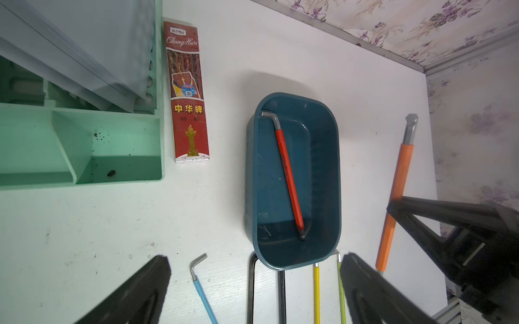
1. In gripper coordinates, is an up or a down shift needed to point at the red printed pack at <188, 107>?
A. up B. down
A.
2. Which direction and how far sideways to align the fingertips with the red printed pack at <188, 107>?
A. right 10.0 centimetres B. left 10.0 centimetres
B.
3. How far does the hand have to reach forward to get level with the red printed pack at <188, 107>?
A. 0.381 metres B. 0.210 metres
B.
